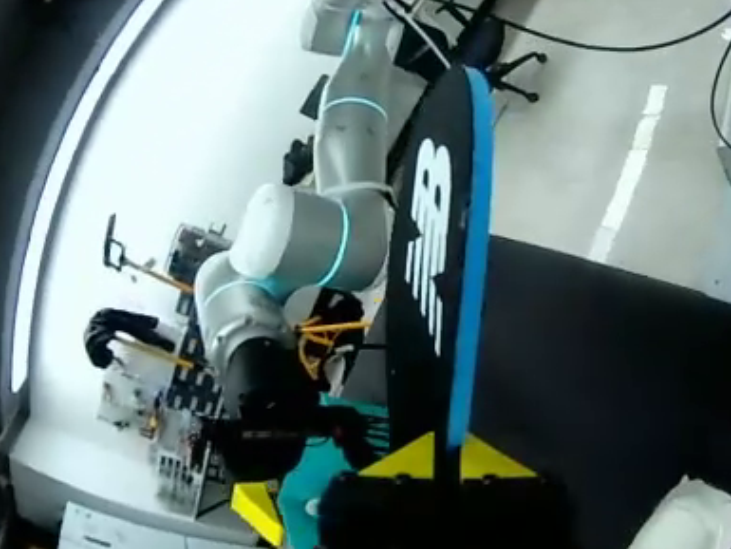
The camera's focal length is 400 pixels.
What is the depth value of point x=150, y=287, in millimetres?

2838 mm.

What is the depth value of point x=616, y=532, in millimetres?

303 mm.

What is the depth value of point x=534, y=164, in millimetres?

1822 mm.

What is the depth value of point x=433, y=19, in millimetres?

2538 mm.

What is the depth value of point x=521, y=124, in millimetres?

2037 mm.

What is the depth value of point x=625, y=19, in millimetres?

1544 mm.

